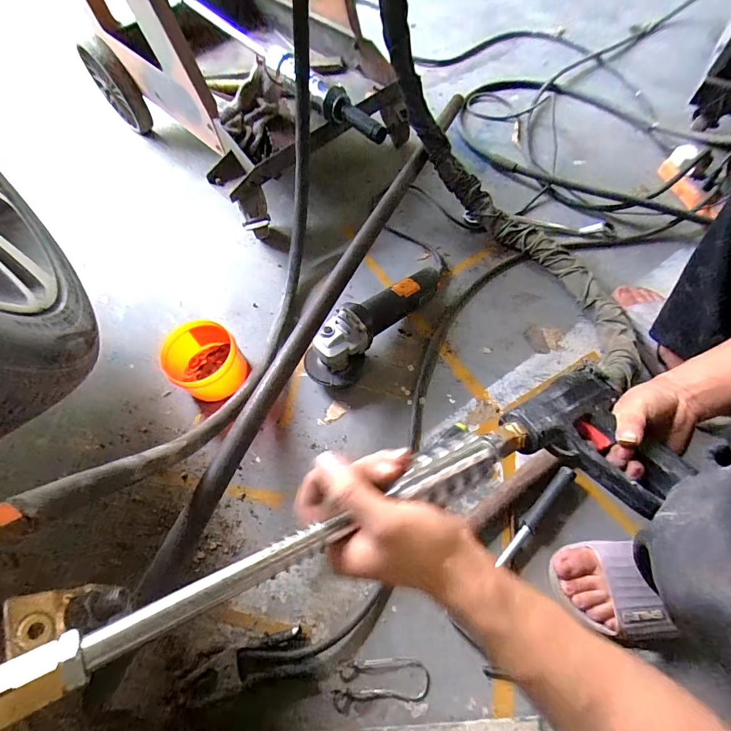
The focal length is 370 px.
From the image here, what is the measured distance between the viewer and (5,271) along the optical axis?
1.217ft

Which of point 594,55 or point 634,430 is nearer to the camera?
point 634,430

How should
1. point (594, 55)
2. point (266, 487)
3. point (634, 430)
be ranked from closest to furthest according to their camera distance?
1. point (634, 430)
2. point (266, 487)
3. point (594, 55)

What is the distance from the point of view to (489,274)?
67.4 centimetres

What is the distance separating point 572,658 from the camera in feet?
0.73

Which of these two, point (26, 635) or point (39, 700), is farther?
point (26, 635)

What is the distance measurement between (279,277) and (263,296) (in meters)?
0.05

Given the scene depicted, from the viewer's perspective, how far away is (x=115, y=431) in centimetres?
57.9

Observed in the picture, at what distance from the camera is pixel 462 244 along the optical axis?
0.72 meters

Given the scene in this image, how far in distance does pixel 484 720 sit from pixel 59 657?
0.46 metres

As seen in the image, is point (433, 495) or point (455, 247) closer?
point (433, 495)

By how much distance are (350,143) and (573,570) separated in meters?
0.78

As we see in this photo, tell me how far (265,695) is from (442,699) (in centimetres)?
20.7

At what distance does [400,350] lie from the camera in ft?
2.09

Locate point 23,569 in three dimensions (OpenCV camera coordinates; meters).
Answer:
(-0.405, 0.242, 0.443)

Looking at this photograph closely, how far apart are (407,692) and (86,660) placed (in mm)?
410

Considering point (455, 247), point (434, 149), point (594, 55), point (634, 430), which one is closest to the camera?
point (634, 430)

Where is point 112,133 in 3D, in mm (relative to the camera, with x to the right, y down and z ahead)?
(-555, -509, 820)

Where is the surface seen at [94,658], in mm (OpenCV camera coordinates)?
(-121, 131, 167)

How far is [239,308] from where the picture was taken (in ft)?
2.21

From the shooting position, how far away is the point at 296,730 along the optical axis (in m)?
0.42

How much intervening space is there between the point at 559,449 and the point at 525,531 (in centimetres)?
20.2

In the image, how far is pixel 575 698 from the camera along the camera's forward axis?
21.5 centimetres
